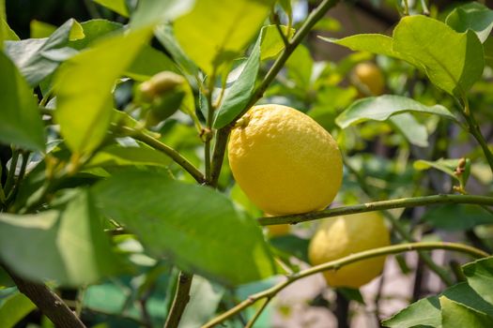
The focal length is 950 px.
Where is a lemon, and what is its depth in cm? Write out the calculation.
Pixel: (285, 160)
Edge pixels: (238, 122), (331, 200)
Size in the image = sqrt((331 - 238)^2 + (200 - 122)^2) = 121 px
Actual size ≈ 8.3 cm
Distance from the camera = focal length * actual size / size in the image = 950 * 8.3 / 121 = 65.2 cm
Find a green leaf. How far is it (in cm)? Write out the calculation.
Pixel: (188, 226)
Edge pixels: (100, 183), (272, 269)
Size in the image = sqrt((272 - 100)^2 + (269 - 183)^2) = 192 px
Actual size ≈ 10.3 cm
Distance from the camera = focal length * actual size / size in the image = 950 * 10.3 / 192 = 51.0 cm
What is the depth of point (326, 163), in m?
0.648
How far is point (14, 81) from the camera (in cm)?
52.0
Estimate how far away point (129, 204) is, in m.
0.509
